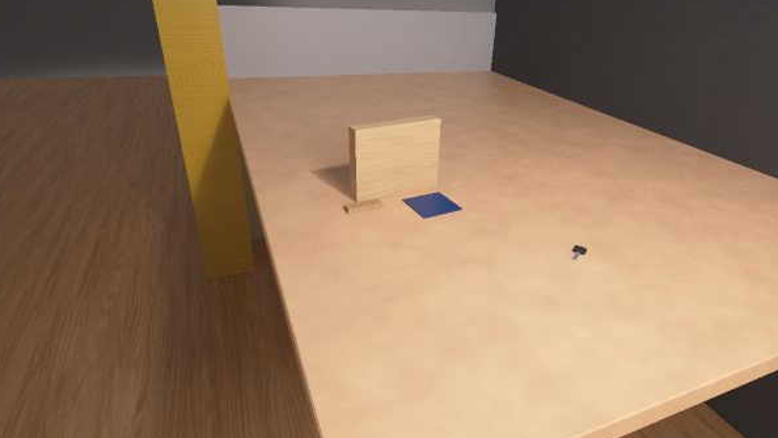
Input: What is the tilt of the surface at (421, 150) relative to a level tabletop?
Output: Roughly 90 deg.
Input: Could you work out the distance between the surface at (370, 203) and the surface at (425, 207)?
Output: Roughly 92 millimetres.
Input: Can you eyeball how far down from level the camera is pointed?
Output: Roughly 28 deg.
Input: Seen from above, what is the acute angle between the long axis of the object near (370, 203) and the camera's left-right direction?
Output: Roughly 24 deg.
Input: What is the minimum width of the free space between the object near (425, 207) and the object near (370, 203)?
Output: Roughly 41 millimetres.
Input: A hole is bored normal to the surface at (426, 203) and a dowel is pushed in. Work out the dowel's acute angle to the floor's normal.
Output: Roughly 0 deg.
